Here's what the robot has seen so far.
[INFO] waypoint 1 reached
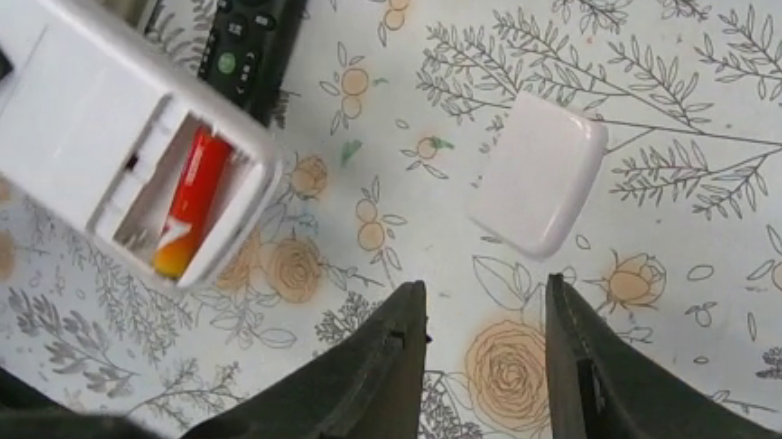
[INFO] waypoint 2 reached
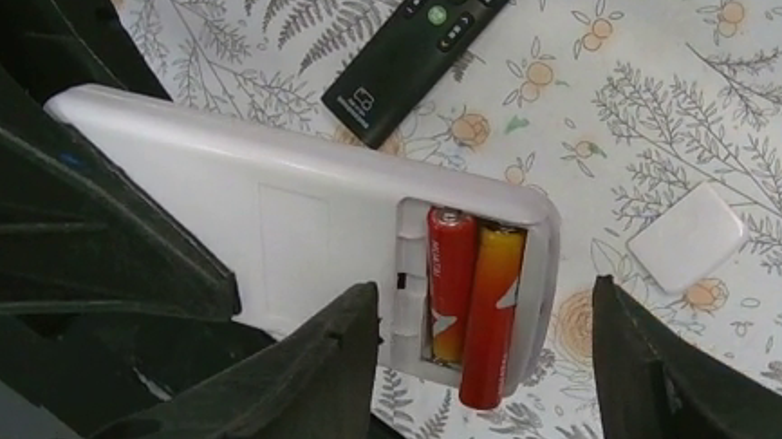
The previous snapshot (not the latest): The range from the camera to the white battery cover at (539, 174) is 23.8 cm.
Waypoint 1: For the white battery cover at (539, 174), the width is 3.8 cm.
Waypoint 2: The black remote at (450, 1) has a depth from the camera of 33.9 cm.
